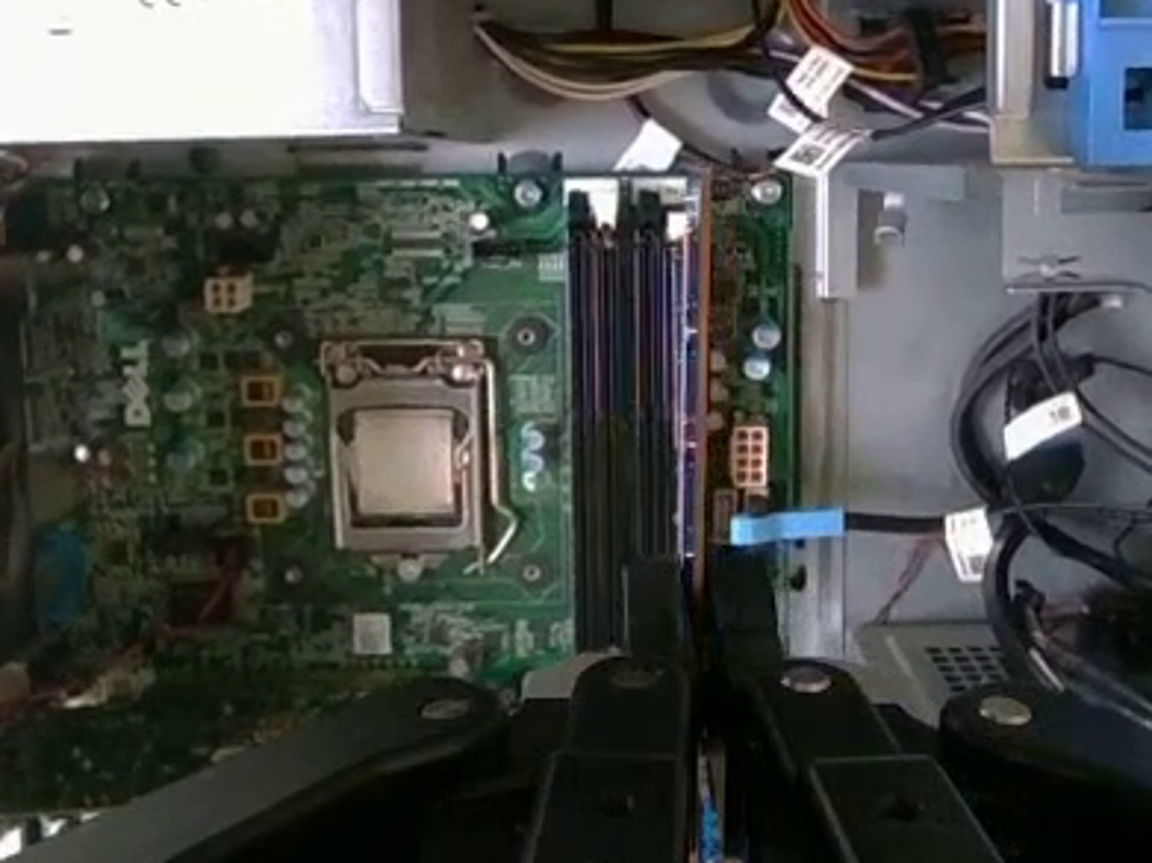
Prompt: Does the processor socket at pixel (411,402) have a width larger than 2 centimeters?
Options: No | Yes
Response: Yes

